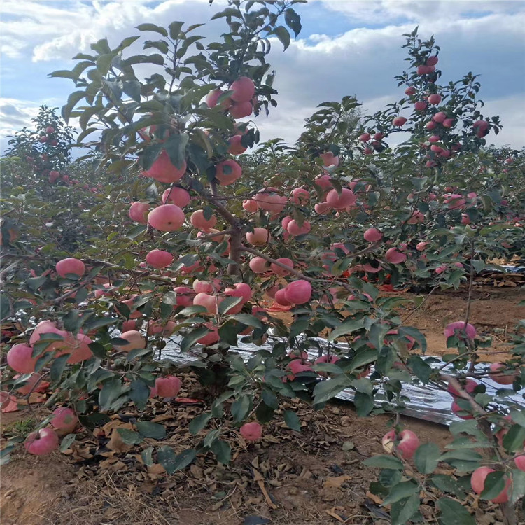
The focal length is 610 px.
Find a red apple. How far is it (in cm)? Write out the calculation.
Location: (165, 169)
Endpoints: (145, 170), (185, 171)
Apparent size = √((185 - 145)² + (171 - 170)²) = 40 px
Actual size ≈ 9.1 cm
Depth = focal length × actual size / apparent size = 610 × 9.1 / 40 = 138.8 cm
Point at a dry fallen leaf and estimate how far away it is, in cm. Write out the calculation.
Location: (118, 439)
Endpoints: (115, 451), (123, 423)
Apparent size = √((123 - 115)² + (451 - 423)²) = 29 px
Actual size ≈ 8.4 cm
Depth = focal length × actual size / apparent size = 610 × 8.4 / 29 = 176.7 cm
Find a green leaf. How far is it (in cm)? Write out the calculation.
Location: (384, 462)
Endpoints: (364, 460), (402, 464)
Apparent size = √((402 - 364)² + (464 - 460)²) = 38 px
Actual size ≈ 7.1 cm
Depth = focal length × actual size / apparent size = 610 × 7.1 / 38 = 114.0 cm
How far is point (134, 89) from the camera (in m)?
1.36
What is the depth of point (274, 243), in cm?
194.5
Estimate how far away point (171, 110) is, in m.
1.30
